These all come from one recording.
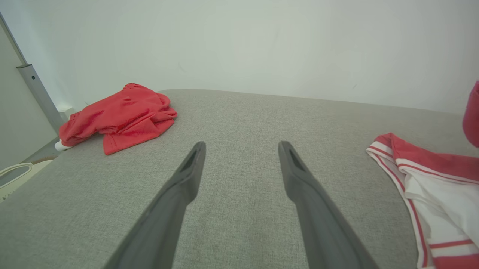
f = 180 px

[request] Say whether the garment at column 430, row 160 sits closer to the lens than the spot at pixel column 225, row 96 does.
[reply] yes
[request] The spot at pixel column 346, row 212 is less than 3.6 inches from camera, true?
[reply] no
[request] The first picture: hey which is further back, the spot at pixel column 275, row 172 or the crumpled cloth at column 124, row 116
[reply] the crumpled cloth at column 124, row 116
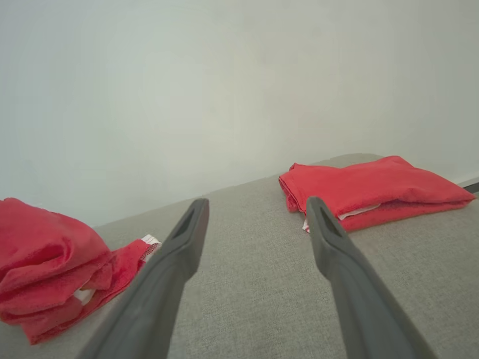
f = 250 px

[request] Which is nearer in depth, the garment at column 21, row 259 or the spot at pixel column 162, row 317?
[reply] the spot at pixel column 162, row 317
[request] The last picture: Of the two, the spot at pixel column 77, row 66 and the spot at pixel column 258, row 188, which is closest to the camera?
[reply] the spot at pixel column 258, row 188
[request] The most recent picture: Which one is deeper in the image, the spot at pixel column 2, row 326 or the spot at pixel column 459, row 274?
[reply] the spot at pixel column 2, row 326
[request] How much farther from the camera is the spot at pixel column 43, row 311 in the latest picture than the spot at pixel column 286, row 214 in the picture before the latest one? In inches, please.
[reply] 1.2 inches
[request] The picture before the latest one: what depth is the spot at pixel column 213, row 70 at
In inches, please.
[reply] 24.0 inches
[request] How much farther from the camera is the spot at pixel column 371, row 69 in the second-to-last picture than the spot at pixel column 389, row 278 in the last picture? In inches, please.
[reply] 13.2 inches
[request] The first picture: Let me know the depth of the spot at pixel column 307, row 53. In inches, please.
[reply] 21.3 inches
